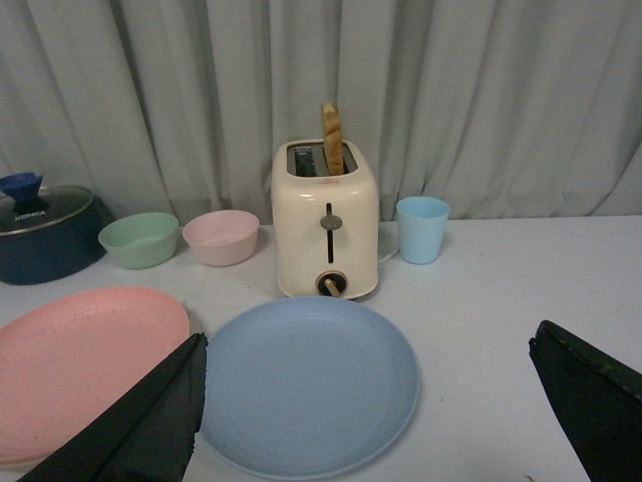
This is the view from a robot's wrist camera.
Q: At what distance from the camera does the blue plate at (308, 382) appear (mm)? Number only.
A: 410
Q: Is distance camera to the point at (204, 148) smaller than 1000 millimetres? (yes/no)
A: yes
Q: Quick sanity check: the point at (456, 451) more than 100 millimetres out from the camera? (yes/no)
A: yes
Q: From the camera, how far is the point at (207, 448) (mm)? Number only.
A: 349
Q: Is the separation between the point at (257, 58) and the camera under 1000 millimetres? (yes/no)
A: yes
